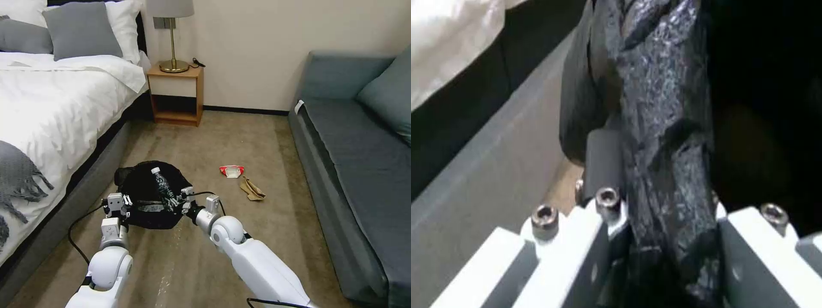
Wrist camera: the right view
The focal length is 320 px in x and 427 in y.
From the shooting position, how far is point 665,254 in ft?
0.284

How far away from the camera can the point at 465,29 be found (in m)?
0.376

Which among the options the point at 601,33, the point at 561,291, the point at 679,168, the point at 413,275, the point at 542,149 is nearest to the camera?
the point at 561,291

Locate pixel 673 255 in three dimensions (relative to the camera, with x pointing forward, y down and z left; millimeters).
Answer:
(86, 20, -15)

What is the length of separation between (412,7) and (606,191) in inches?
12.19

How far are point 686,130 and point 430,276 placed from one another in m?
0.435

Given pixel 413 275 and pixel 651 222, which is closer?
pixel 651 222

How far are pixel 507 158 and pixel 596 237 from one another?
477mm

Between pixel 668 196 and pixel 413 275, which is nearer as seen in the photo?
pixel 668 196

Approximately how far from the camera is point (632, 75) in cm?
9.8

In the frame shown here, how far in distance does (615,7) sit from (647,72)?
0.092 feet

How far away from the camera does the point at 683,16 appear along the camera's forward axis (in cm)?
9.5

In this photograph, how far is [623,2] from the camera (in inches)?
4.09

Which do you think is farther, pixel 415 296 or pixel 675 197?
pixel 415 296

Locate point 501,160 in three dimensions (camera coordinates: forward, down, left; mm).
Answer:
(513, 8, 188)

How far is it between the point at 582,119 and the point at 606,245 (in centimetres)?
6.7

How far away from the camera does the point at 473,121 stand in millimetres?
481

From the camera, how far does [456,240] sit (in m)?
0.447

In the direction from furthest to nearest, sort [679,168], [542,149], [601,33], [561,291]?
1. [542,149]
2. [601,33]
3. [679,168]
4. [561,291]

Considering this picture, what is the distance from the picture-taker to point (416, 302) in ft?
1.312

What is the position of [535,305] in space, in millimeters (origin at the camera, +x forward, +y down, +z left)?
(67, 24, 17)

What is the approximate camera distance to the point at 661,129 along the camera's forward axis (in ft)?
0.297

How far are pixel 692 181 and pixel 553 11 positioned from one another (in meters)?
0.652
